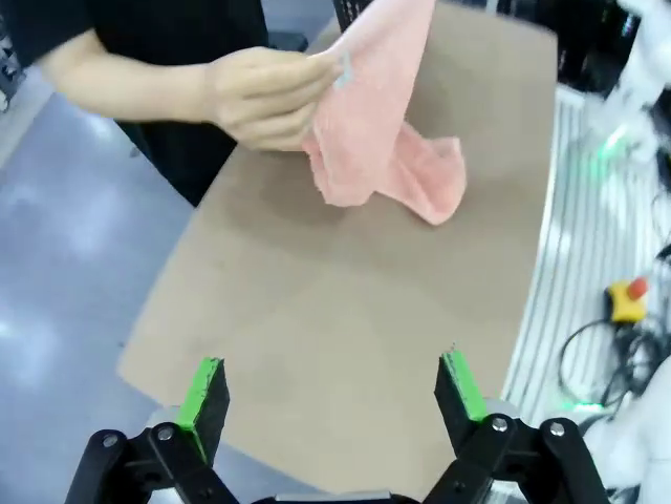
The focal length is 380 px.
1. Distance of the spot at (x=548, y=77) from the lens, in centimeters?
74.7 cm from the camera.
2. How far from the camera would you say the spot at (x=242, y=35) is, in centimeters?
Looks like 61.7 cm.
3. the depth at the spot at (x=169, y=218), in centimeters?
About 174.5 cm from the camera.
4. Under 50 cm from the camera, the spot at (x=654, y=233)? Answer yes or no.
No
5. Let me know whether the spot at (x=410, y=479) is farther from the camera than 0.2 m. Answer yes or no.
Yes
